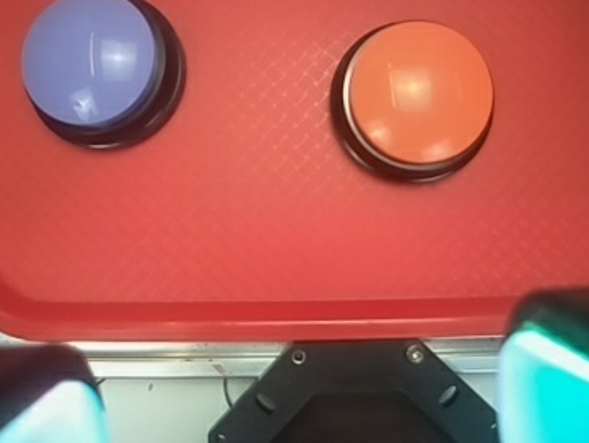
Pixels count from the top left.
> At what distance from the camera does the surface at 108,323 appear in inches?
11.2 inches
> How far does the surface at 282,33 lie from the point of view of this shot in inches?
11.7 inches
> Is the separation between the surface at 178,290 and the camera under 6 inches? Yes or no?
no
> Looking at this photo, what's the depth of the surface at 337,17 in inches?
11.7 inches
